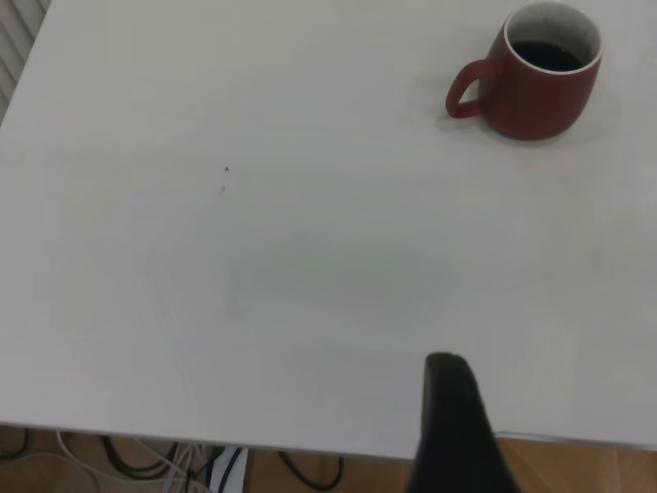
1. What is the distance between the camera and the cup at (538, 88)? (Unit: cm) Roughly is fine. Reply in plain English.
Close to 50 centimetres.
2. Can you tell me which is farther away, the surface at (183, 401) or the surface at (144, 66)? Reply in plain English.
It would be the surface at (144, 66).
3. Between the surface at (144, 66) and the cup at (538, 88), how far is it? (Unit: cm) Roughly is fine. Reply in plain English.
It's about 38 centimetres.
4. Can you tell if the surface at (370, 234) is more than 100 centimetres away from the camera?
no
5. What's the depth to the surface at (390, 30)? (Unit: cm) Roughly is fine. Reply in plain English.
Depth: 64 centimetres.
6. Distance of the surface at (152, 63) relative to the surface at (144, 43)? (Unit: cm) Roughly is fine. Reply in plain English.
roughly 3 centimetres
